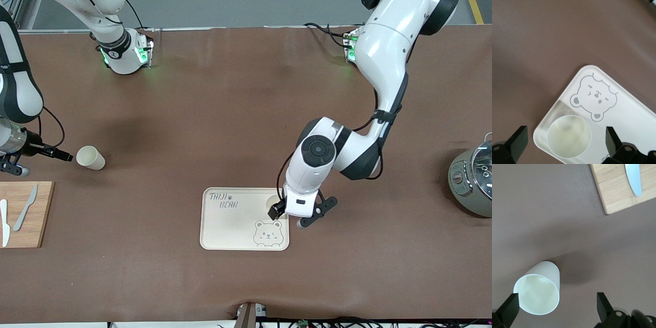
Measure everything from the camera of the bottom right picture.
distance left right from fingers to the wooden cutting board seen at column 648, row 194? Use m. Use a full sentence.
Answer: The lateral move that lines the hand up with the wooden cutting board seen at column 648, row 194 is 0.150 meters to the right.
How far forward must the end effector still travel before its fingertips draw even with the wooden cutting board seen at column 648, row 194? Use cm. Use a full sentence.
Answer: Looking down the gripper's axis, the fingertips are behind the wooden cutting board seen at column 648, row 194 by 7.3 centimeters.
